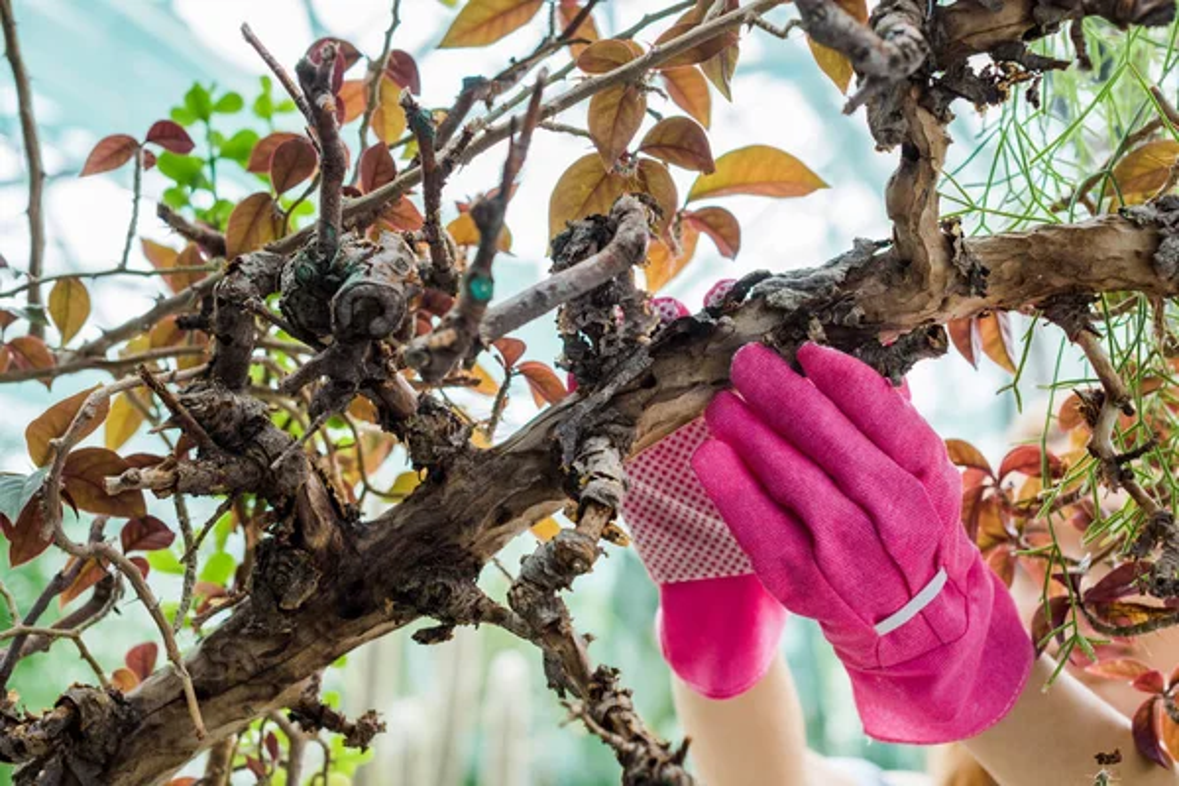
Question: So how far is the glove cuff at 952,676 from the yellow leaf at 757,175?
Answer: Straight line: 31.7 centimetres.

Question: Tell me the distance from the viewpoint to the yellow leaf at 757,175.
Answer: Approximately 86.5 centimetres.

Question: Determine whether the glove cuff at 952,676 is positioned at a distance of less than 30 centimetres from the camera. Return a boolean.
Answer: False

